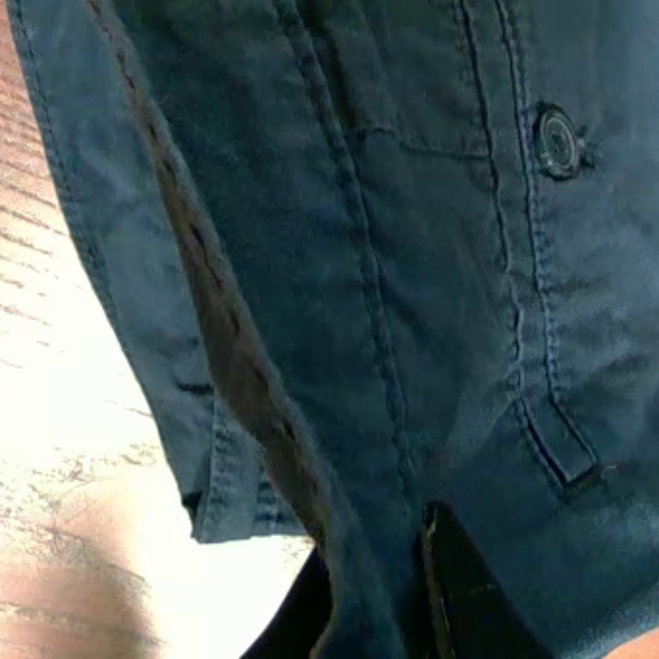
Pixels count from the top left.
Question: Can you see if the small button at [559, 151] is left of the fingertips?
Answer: no

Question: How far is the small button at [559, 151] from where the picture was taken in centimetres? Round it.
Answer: 19 cm

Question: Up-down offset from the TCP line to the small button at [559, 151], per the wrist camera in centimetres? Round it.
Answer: 3 cm up

